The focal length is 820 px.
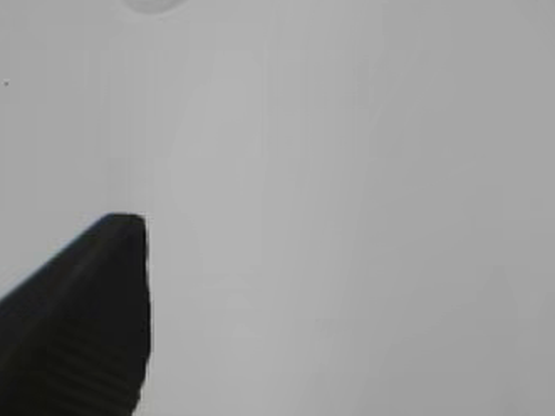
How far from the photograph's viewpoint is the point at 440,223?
39.9cm

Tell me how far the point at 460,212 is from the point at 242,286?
0.111 m

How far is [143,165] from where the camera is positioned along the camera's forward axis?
421mm

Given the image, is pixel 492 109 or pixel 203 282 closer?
pixel 203 282

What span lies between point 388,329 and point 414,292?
22 millimetres

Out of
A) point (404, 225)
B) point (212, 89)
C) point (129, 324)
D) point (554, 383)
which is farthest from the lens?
point (212, 89)

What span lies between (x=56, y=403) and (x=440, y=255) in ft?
1.025

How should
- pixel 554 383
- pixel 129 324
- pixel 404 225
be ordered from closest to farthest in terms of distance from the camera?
pixel 129 324, pixel 554 383, pixel 404 225

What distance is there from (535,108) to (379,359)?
0.530 feet

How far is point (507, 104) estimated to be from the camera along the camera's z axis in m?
0.430

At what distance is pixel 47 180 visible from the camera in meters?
0.419

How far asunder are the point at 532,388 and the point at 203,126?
0.203 metres

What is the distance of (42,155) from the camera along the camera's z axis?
426mm

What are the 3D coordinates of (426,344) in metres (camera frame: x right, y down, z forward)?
(0.066, 0.060, 0.371)

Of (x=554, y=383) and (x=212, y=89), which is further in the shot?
(x=212, y=89)

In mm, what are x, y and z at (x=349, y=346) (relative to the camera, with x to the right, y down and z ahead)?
(32, 60, 373)

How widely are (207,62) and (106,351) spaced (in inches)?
14.02

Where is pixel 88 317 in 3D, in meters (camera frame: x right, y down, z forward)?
(-0.022, 0.012, 0.101)

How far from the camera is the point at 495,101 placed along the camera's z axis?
0.431 m

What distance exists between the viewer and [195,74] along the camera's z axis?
44.7 centimetres

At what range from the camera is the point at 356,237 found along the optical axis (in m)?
0.397

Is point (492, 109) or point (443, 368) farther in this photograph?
point (492, 109)

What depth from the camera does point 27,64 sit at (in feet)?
1.489
